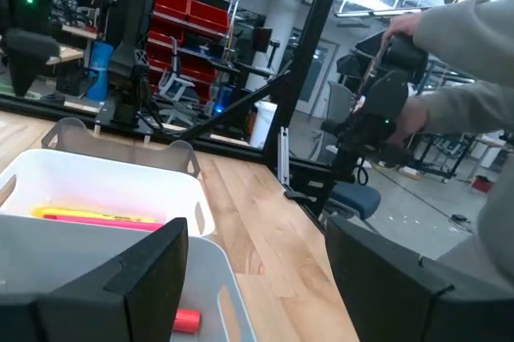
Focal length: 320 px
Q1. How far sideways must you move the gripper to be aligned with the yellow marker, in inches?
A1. left: 8.4

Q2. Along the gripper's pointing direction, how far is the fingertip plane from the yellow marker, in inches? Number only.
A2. 9.4

